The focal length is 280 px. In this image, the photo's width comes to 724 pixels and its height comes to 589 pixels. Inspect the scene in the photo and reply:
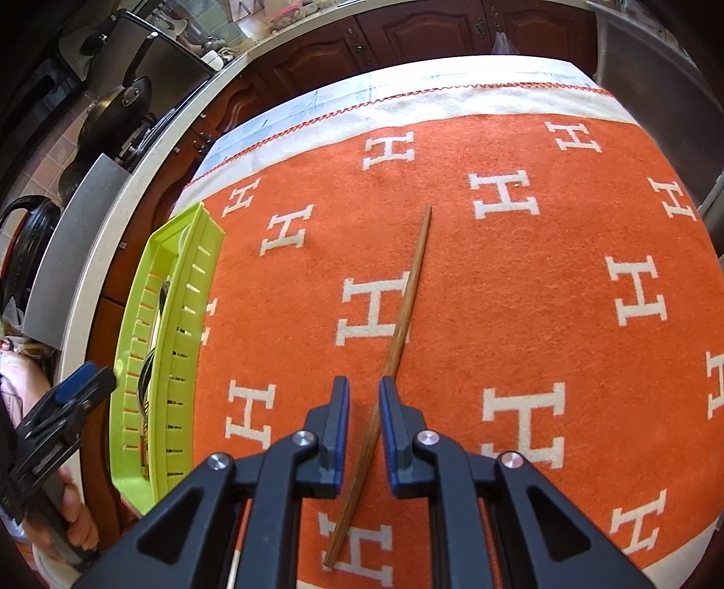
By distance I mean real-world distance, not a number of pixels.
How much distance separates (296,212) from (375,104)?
0.555 feet

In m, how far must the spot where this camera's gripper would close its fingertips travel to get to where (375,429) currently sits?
0.03

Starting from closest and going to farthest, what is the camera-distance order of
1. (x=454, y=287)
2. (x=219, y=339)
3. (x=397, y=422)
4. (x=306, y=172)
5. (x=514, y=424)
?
(x=397, y=422) < (x=514, y=424) < (x=454, y=287) < (x=219, y=339) < (x=306, y=172)

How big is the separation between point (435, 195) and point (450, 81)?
0.676 ft

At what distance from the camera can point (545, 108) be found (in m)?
0.17

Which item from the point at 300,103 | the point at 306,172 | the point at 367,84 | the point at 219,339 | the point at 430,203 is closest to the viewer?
the point at 430,203

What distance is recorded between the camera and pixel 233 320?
210mm

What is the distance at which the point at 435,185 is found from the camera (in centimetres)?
18.2

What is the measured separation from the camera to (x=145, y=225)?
14.47 inches

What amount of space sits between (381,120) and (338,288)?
0.627ft

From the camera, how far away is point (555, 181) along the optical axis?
0.485ft

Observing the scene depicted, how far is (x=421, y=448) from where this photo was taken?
7.4 centimetres

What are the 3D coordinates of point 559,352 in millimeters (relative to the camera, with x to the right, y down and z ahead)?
(103, 21, 118)

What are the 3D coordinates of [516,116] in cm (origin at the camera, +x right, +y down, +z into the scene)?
(14.2, -18.1, 18.0)

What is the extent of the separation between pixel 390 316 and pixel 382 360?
0.03m

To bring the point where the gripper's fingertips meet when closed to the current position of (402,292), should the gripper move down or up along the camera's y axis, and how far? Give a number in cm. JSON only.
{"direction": "up", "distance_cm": 4.8}

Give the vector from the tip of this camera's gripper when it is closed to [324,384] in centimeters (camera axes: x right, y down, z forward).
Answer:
(-2.4, 0.7, 3.2)

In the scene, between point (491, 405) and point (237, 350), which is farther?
point (237, 350)

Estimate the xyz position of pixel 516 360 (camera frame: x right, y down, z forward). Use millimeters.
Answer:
(80, 25, 126)

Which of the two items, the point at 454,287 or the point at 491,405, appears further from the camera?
the point at 454,287

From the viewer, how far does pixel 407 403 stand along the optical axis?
14.0cm

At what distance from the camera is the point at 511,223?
0.15 m

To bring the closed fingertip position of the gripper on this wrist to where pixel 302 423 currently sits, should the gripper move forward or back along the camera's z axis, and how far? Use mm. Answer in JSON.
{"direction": "forward", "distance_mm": 28}

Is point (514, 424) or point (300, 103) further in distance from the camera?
point (300, 103)

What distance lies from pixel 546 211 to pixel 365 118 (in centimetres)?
21.0

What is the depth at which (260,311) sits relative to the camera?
0.20 m

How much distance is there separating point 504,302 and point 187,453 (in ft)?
0.85
